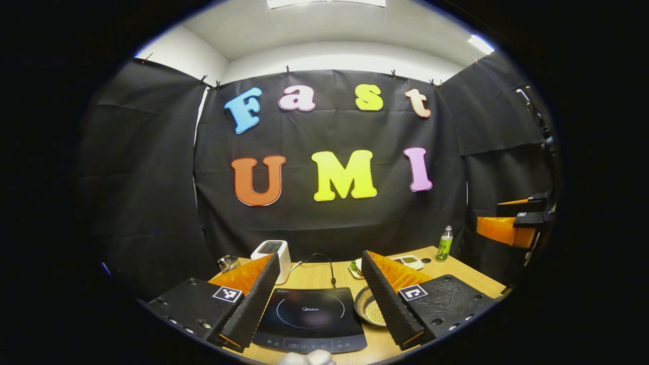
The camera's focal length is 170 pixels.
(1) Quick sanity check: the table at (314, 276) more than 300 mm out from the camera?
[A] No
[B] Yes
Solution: B
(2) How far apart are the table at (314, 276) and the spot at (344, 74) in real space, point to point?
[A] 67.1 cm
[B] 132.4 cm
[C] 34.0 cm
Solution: B
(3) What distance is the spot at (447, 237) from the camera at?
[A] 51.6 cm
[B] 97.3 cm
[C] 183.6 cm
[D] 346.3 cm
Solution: A
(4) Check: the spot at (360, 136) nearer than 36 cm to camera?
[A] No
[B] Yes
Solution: A
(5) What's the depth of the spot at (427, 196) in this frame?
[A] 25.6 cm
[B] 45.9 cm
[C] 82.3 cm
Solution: C
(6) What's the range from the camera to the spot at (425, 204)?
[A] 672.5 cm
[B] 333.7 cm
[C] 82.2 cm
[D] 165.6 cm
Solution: C
